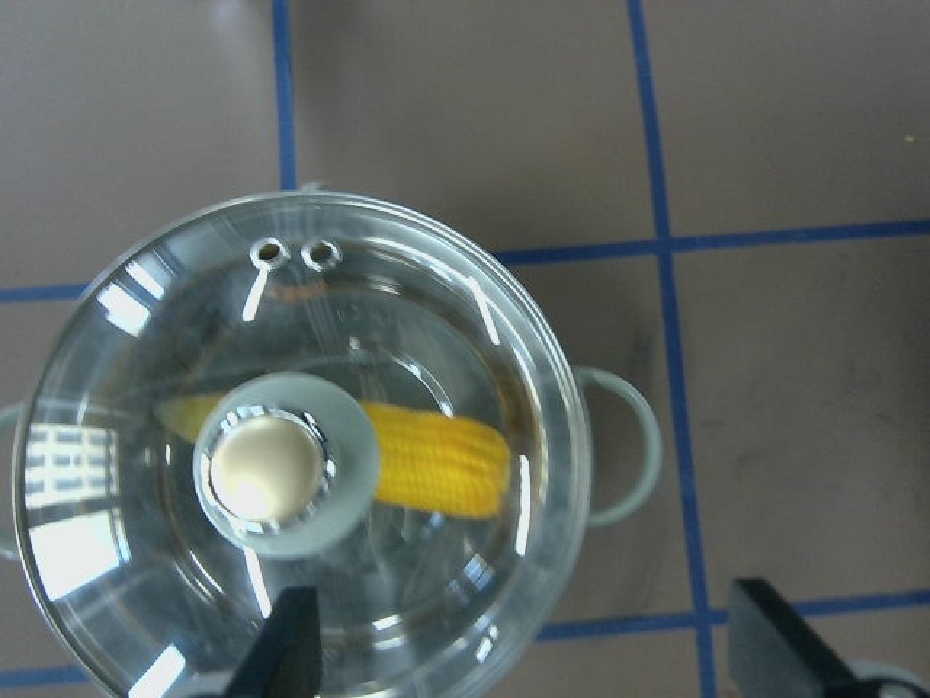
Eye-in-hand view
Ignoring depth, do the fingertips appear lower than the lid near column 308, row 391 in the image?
yes
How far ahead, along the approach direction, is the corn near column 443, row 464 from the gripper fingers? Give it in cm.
approx. 16.1 cm
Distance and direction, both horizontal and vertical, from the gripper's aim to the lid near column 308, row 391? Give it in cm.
7.0 cm to the left / 3.5 cm up
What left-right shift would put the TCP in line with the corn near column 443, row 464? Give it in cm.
2.4 cm to the left
